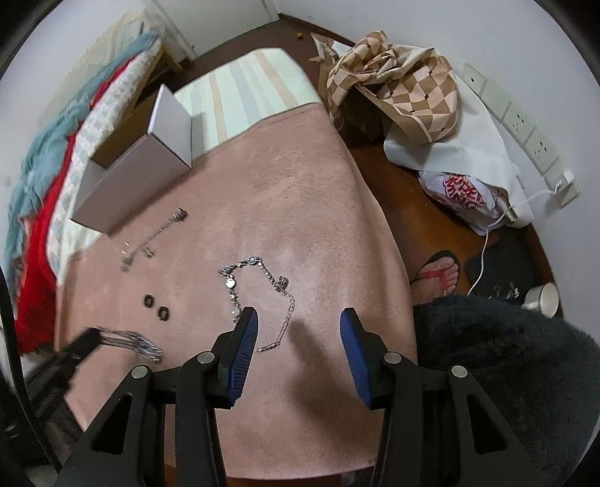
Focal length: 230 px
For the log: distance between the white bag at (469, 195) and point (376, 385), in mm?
497 mm.
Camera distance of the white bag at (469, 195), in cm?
38.4 cm.
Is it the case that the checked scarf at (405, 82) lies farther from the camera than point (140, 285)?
Yes.
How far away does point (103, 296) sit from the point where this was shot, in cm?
22.2 cm.
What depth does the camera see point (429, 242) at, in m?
0.546 m.
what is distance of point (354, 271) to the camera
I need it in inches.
6.0 in.
